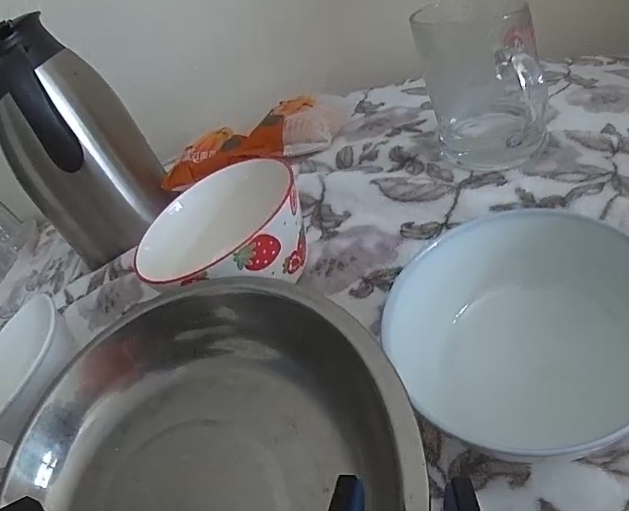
**is the point at (376, 381) more distant from the lens than the point at (275, 373)
True or false?**
false

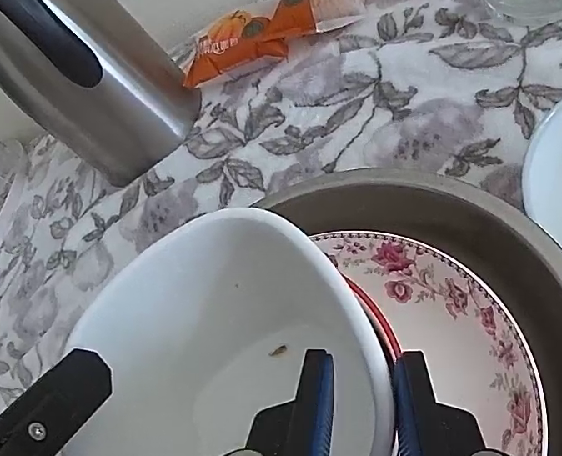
**is the point at (465, 10) more distant from the lens than the point at (373, 170)
True or false?**
true

